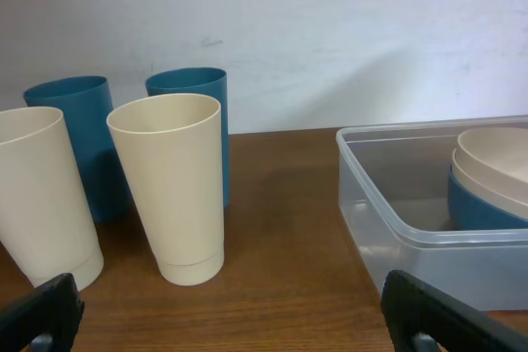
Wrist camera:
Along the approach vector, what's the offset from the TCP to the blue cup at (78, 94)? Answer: Roughly 25.7 cm.
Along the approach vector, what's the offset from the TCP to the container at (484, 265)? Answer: Roughly 10.4 cm.
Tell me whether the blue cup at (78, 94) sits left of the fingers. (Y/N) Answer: Y
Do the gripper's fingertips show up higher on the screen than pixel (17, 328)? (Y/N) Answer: Y.
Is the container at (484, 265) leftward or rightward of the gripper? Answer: Hmm, right.
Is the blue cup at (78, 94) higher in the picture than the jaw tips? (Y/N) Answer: Y.
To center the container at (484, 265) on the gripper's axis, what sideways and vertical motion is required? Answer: It's 17.9 cm right and 8.4 cm down.
